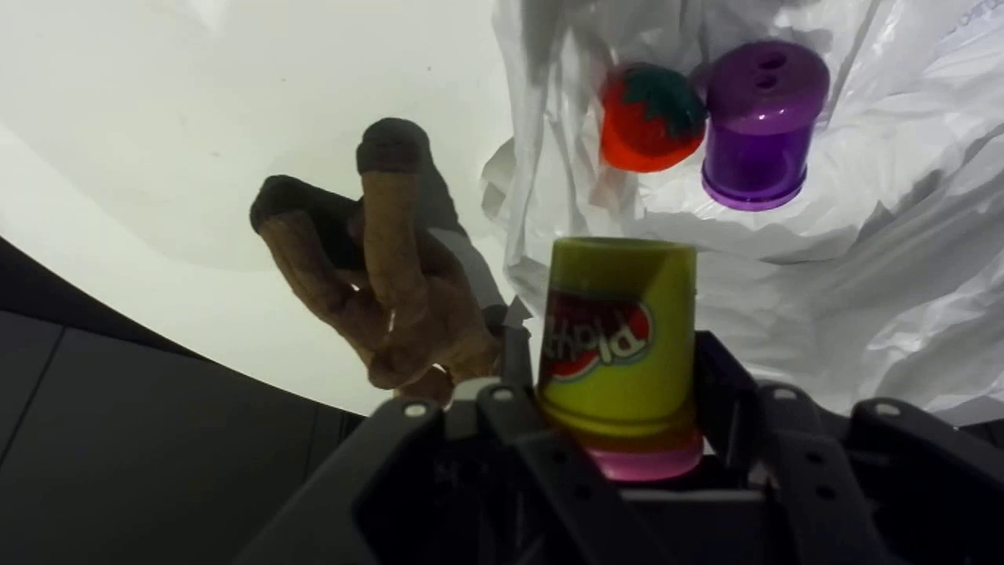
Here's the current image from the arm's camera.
<question>How long is the purple pot from one end to the other, in meters? Number only.</question>
<answer>0.074</answer>
<question>Which object lies further away from the lens, the pink-lidded Play-Doh tub or the strawberry?</question>
<answer>strawberry</answer>
<question>0.02 metres: is the strawberry wider than that? Yes or no?</question>
<answer>yes</answer>
<question>Find the distance between the purple pot near (757, 160) and the pink-lidded Play-Doh tub near (620, 346). Answer in meters. Number only.</question>
<answer>0.160</answer>
<question>Give the depth of the purple pot relative to the camera. Answer in meters. Number only.</question>
<answer>0.252</answer>
